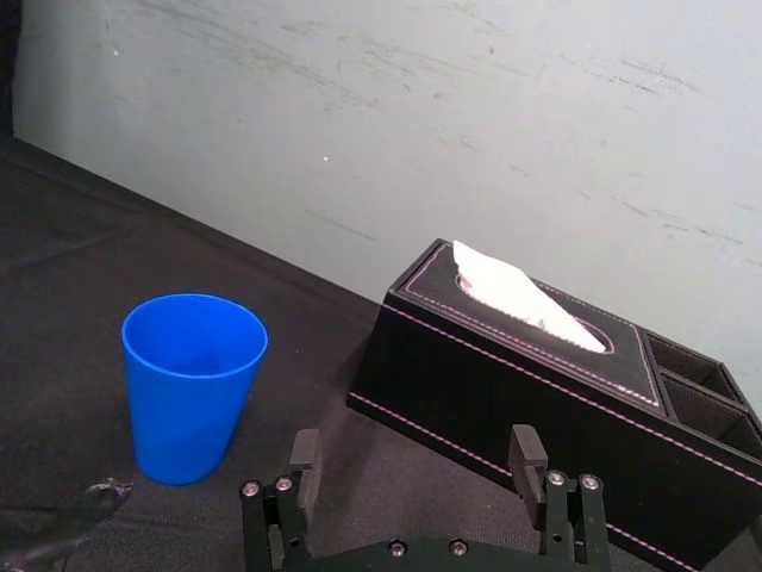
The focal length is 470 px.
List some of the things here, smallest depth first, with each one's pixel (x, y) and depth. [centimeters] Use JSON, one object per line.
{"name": "black leather tissue box", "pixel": [675, 446], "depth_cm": 25.2}
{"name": "blue plastic cup", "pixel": [192, 361], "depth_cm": 25.5}
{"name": "white tissue", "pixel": [499, 285], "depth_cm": 31.0}

